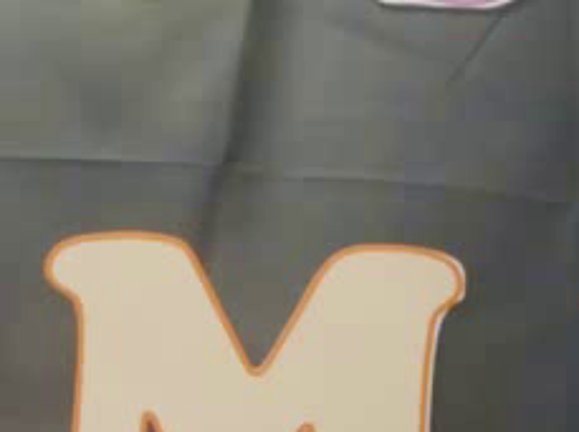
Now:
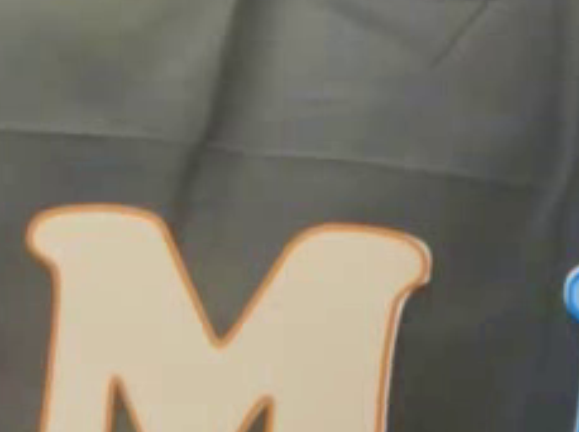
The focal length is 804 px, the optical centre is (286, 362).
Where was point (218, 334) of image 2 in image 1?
[254, 362]
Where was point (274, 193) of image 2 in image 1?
[300, 214]
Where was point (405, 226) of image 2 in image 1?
[436, 243]
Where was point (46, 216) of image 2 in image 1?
[65, 245]
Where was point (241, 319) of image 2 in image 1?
[276, 345]
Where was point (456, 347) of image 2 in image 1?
[491, 363]
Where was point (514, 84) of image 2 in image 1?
[530, 100]
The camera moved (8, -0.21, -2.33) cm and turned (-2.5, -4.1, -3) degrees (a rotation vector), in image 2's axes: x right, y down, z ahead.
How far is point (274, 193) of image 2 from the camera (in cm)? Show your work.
Same point in image 1: (300, 214)
Lens distortion: too large to triangulate
Estimated depth: about 70.2 cm
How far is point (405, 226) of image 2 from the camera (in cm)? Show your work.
Same point in image 1: (436, 243)
Lens distortion: too large to triangulate
Estimated depth: about 69.4 cm
